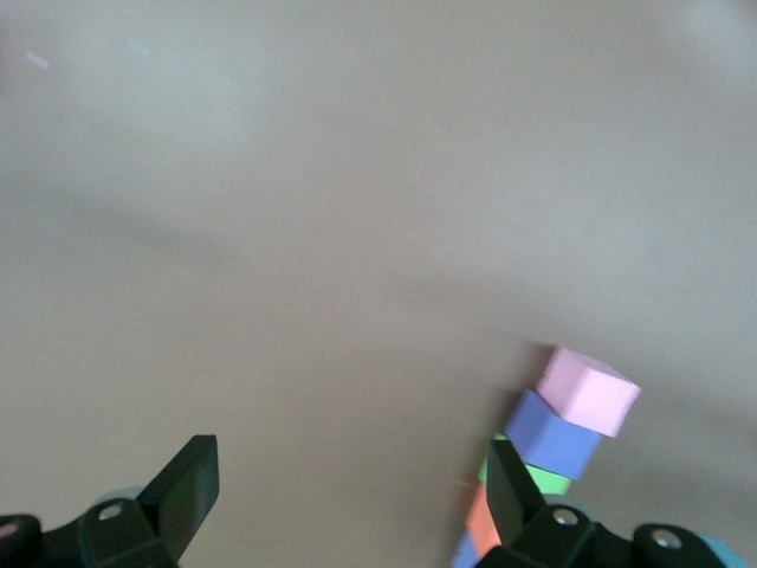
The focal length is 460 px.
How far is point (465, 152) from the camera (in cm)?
45.3
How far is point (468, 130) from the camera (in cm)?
44.9
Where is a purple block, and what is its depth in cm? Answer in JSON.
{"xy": [552, 444], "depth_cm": 46.3}
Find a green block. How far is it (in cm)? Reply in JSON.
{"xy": [552, 484], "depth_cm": 47.6}
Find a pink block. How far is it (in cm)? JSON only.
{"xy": [589, 395], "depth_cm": 44.6}
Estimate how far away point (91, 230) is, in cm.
45.0
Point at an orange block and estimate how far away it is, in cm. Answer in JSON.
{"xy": [481, 529], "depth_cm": 51.2}
